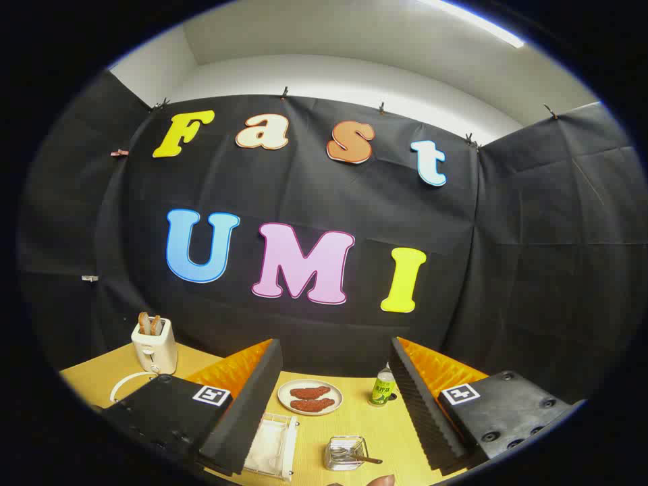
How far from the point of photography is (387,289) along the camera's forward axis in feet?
2.718

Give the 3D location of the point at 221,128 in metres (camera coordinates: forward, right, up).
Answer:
(0.795, -0.474, 0.595)

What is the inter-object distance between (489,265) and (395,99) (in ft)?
3.585

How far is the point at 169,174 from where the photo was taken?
2.487 ft

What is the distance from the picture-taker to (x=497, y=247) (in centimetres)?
75.6

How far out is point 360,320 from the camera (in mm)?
807

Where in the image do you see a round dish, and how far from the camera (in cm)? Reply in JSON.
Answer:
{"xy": [310, 397], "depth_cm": 50.5}

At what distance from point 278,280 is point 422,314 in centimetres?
62.3

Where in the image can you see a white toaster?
(154, 345)

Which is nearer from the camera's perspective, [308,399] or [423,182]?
[308,399]

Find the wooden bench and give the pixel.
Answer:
[368,422]

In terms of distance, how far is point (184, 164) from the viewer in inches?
30.28

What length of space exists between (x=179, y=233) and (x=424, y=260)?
1018 millimetres

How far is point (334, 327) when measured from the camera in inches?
31.28

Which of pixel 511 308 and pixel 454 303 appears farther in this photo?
pixel 454 303

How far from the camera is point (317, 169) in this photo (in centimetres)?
83.0

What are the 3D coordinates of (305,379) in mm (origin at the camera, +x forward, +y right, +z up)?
(633, -75, -541)

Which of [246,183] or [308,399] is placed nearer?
[308,399]

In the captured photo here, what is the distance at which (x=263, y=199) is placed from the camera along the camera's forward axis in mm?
801

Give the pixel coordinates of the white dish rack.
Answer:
[272, 447]

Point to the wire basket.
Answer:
[346,452]

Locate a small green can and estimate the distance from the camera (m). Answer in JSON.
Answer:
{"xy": [383, 388], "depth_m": 0.464}

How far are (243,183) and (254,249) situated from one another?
29.9 cm
